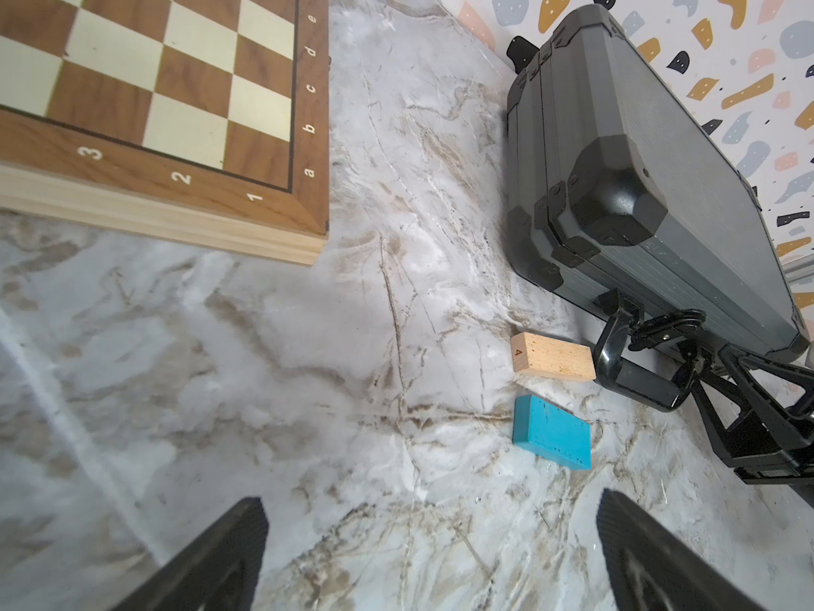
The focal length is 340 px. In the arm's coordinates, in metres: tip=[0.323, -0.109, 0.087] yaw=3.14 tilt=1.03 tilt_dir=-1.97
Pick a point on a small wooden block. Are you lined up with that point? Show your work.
Small wooden block: at (552, 357)
Spot straight below the gripper: (338, 505)
Offset right in the image ≈ 0.140 m
Offset up in the image ≈ 0.086 m
Image right, in the arm's axes = (cos(yaw), sin(yaw)) = (cos(3.14), sin(3.14)) = (-1.000, 0.002)
Image up, in the arm's axes = (-sin(yaw), cos(yaw)) = (-0.002, -1.000)
Move = offset right × image right + offset up × image up = 0.140 × (-1.000, 0.002) + 0.086 × (-0.002, -1.000) = (-0.140, -0.086) m
Target = tip + move = (0.323, -0.109) + (-0.140, -0.086) = (0.183, -0.195) m
Length of the move = √((-0.140)² + (-0.086)²) = 0.164 m
Lined up (within 0.02 m)? 0.164 ≥ 0.02, so no
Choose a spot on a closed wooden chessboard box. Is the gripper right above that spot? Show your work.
Closed wooden chessboard box: at (134, 107)
Spot straight below the gripper: (338, 505)
Offset right in the image ≈ -0.107 m
Offset up in the image ≈ 0.129 m
Image right, in the arm's axes = (cos(yaw), sin(yaw)) = (cos(3.14), sin(3.14)) = (-1.000, 0.002)
Image up, in the arm's axes = (-sin(yaw), cos(yaw)) = (-0.002, -1.000)
Move = offset right × image right + offset up × image up = -0.107 × (-1.000, 0.002) + 0.129 × (-0.002, -1.000) = (0.107, -0.129) m
Target = tip + move = (0.323, -0.109) + (0.107, -0.129) = (0.430, -0.238) m
Length of the move = √(0.107² + (-0.129)²) = 0.168 m
Lined up (within 0.02 m)? 0.168 ≥ 0.02, so no
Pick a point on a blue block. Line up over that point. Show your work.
Blue block: at (552, 430)
Spot straight below the gripper: (338, 505)
Offset right in the image ≈ 0.131 m
Offset up in the image ≈ 0.038 m
Image right, in the arm's axes = (cos(yaw), sin(yaw)) = (cos(3.14), sin(3.14)) = (-1.000, 0.002)
Image up, in the arm's axes = (-sin(yaw), cos(yaw)) = (-0.002, -1.000)
Move = offset right × image right + offset up × image up = 0.131 × (-1.000, 0.002) + 0.038 × (-0.002, -1.000) = (-0.131, -0.038) m
Target = tip + move = (0.323, -0.109) + (-0.131, -0.038) = (0.192, -0.147) m
Length of the move = √((-0.131)² + (-0.038)²) = 0.136 m
Lined up before the move (within 0.02 m)? 0.136 ≥ 0.02, so no
